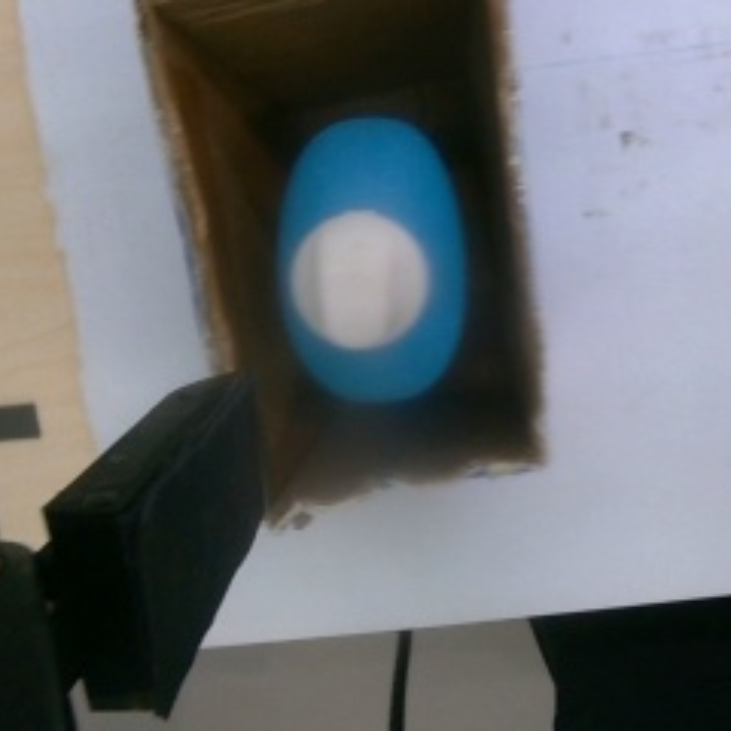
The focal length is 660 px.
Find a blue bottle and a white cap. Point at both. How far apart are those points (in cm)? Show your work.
Blue bottle: at (376, 345), depth ≈ 15.8 cm
White cap: at (360, 278), depth ≈ 15.3 cm
Difference in the image plane ≈ 1.6 cm
Depth difference = 15.8 - 15.3 = 0.5 cm
Total distance = √(difference in the image plane² + depth difference²) = √(1.6² + 0.5²) = 1.7 cm
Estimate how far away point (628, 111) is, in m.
0.338
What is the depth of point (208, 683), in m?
1.137
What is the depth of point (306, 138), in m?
0.332
